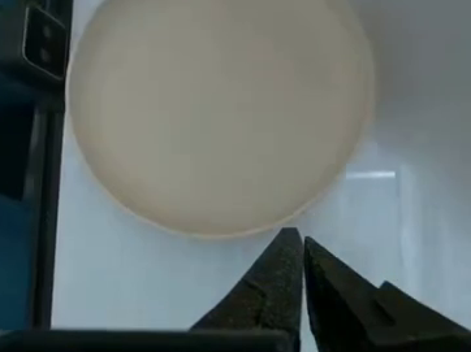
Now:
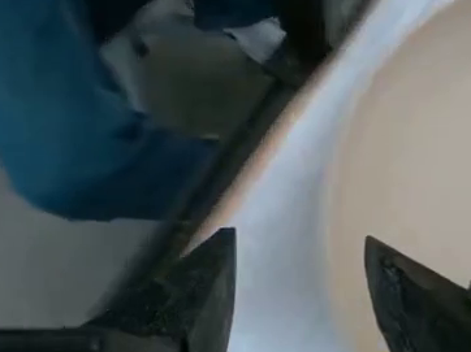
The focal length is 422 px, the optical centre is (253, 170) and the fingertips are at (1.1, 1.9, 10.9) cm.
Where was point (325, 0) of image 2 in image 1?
[27, 58]
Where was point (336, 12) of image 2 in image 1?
[41, 61]
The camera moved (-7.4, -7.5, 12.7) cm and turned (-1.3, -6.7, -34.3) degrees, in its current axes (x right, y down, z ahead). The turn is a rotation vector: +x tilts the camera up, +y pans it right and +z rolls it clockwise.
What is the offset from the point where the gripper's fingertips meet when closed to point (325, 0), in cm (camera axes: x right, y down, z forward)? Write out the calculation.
In image 1: (27, 58)
Lens distortion: small
Without the rotation = (27, 58) rotated by (1.3, 6.7, 34.3) degrees = (182, -38)
Parallax in x = 182 − 325 = -143 px
Pixels from centre = 182 − 253 = -71 px
Depth = (focal length × move right − pixels from centre × move ahead) ÷ parallax = (422 × (-7.4) − (-71) × 12.7) ÷ (-143) = (-3122.8 − (-901.7)) ÷ (-143) = -2221.1 ÷ (-143) = 15.5 cm
Right of the camera = (x − centre x) × depth ÷ focal length = (325 − 253) × 15.5 ÷ 422 = 2.6 cm
Down from the camera = (y − centre y) × depth ÷ focal length = (0 − 170) × 15.5 ÷ 422 = -6.2 cm
Offset = (right, down, depth) − fingertips = (2.6, -6.2, 15.5) − (1.1, 1.9, 10.9) = (1.5, -8.1, 4.6) cm
Between the fingers? no
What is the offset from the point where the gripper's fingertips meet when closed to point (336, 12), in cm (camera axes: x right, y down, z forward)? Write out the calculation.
In image 1: (41, 61)
Lens distortion: small
Without the rotation = (41, 61) rotated by (1.3, 6.7, 34.3) degrees = (191, -28)
Parallax in x = 191 − 336 = -145 px
Pixels from centre = 191 − 253 = -62 px
Depth = (focal length × move right − pixels from centre × move ahead) ÷ parallax = (422 × (-7.4) − (-62) × 12.7) ÷ (-145) = (-3122.8 − (-787.4)) ÷ (-145) = -2335.4 ÷ (-145) = 16.1 cm
Right of the camera = (x − centre x) × depth ÷ focal length = (336 − 253) × 16.1 ÷ 422 = 3.2 cm
Down from the camera = (y − centre y) × depth ÷ focal length = (12 − 170) × 16.1 ÷ 422 = -6.0 cm
Offset = (right, down, depth) − fingertips = (3.2, -6.0, 16.1) − (1.1, 1.9, 10.9) = (2.1, -7.9, 5.2) cm
Between the fingers? no
